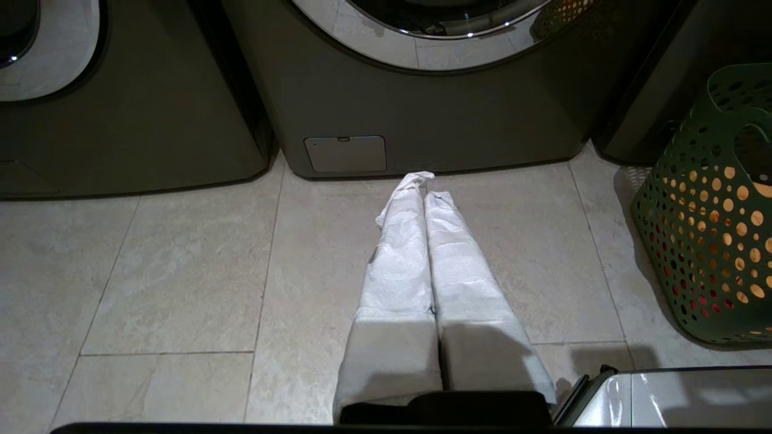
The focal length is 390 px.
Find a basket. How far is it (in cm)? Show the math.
Pixel: (703, 198)
Opposite edges: (702, 91), (702, 340)
Apparent size = 340 - 91 = 249 px
Physical size: about 40.4 cm
Distance from the camera = focal length * physical size / apparent size = 390 * 40.4 / 249 = 63.3 cm
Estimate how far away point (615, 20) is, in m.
0.59
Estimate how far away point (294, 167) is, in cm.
87.0
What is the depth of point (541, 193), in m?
0.86
